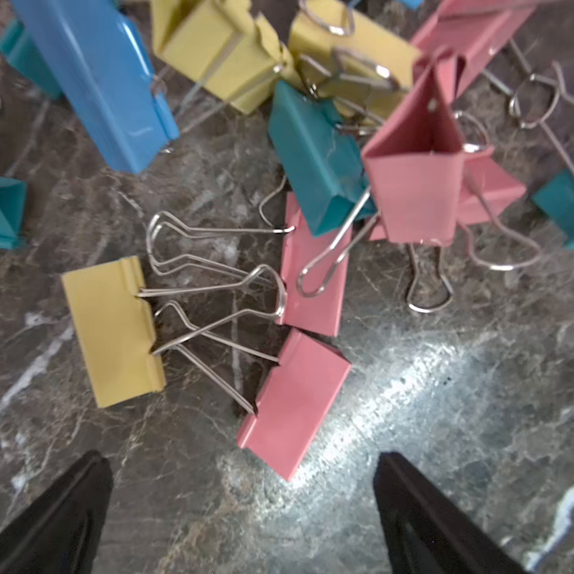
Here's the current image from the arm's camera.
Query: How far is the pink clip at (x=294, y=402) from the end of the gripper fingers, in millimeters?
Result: 40 mm
